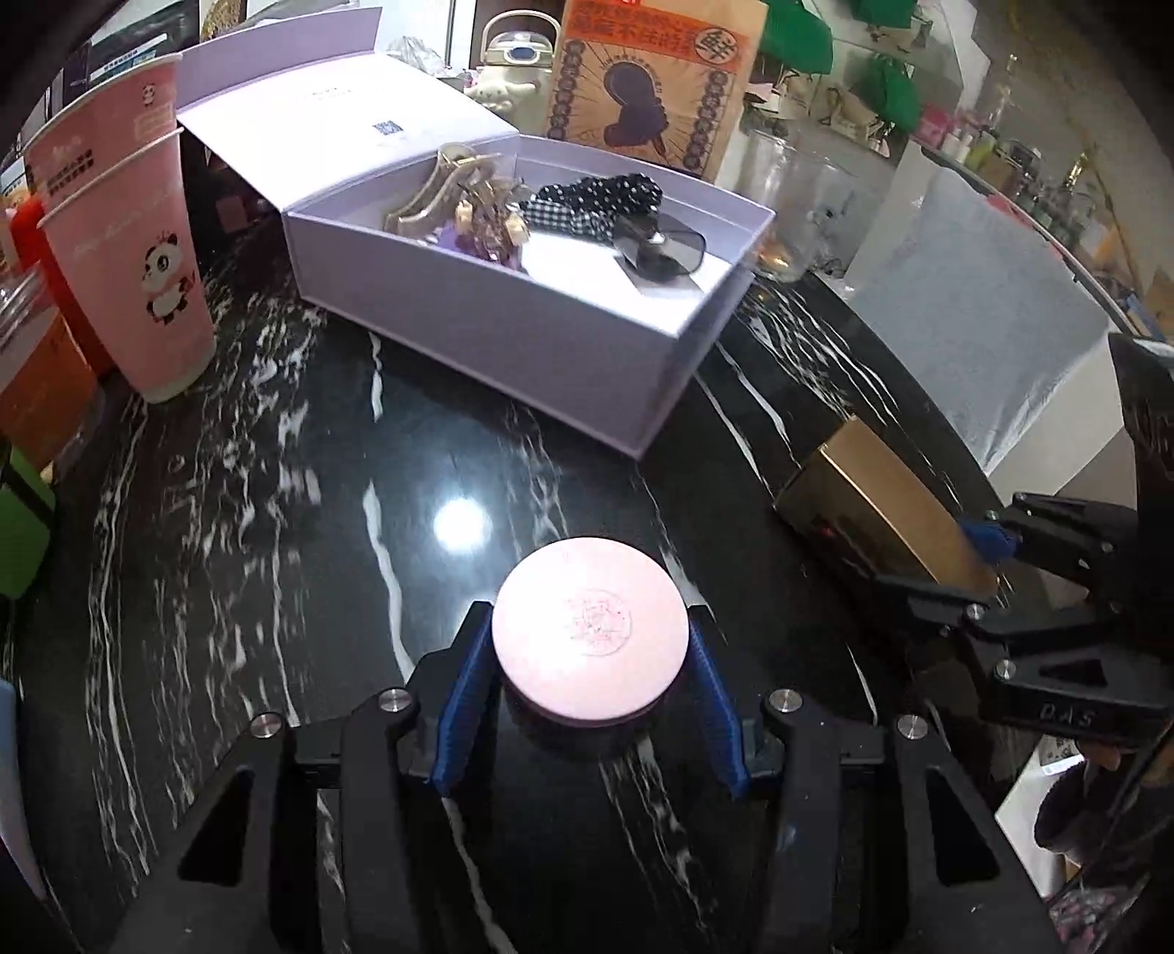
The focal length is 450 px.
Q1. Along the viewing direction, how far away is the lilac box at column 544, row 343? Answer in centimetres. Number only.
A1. 15.8

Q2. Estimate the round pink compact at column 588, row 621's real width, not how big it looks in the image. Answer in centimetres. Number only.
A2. 4.7

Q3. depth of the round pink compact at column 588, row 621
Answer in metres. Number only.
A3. 0.105

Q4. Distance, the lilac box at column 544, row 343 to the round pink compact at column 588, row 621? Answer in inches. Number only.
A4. 4.0

